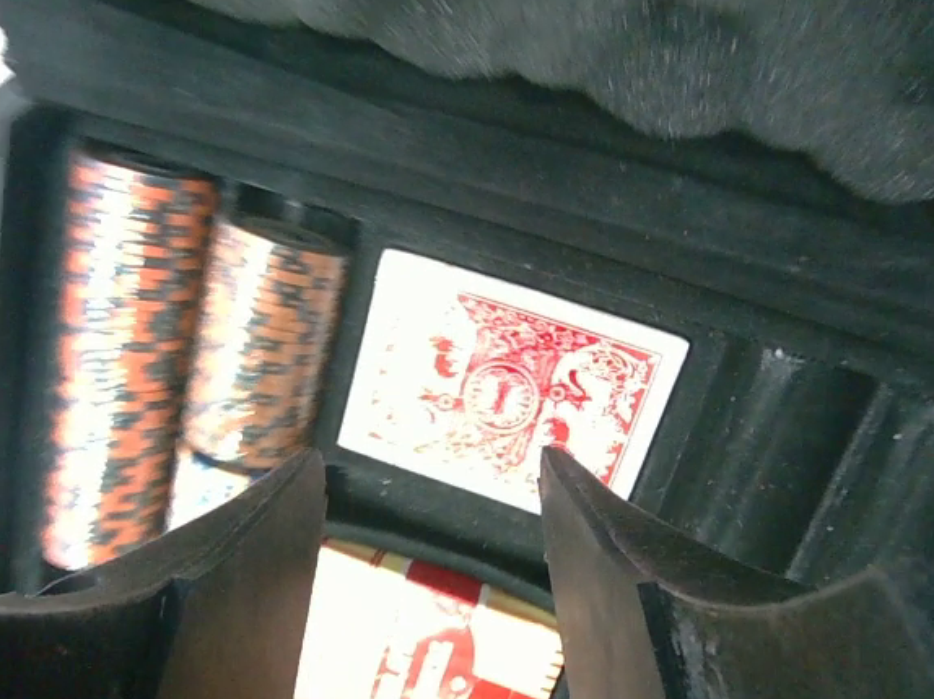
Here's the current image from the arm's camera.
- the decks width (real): 91 millimeters.
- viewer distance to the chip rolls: 202 millimeters.
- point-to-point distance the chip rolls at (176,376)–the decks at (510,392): 106 millimeters.
